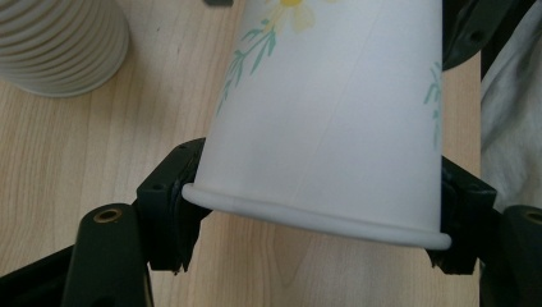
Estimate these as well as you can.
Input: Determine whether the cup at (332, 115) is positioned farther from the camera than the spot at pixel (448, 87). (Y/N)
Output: N.
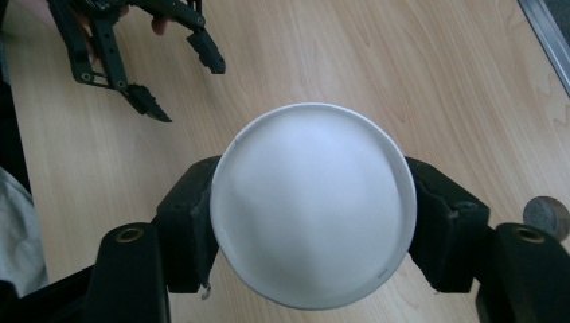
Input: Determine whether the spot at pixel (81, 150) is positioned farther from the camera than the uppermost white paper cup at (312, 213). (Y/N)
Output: Y.
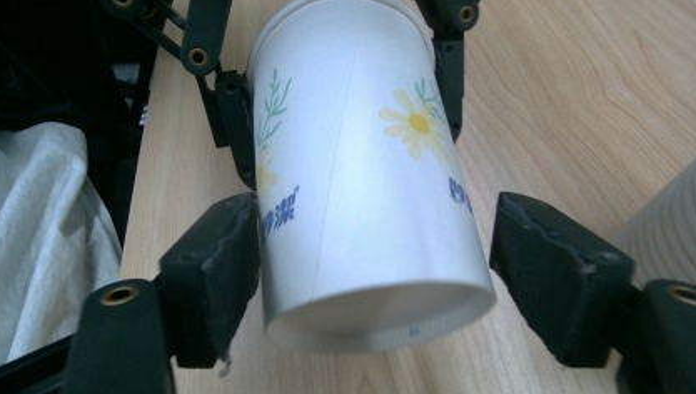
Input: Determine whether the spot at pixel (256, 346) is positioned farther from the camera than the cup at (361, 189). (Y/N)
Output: Y.
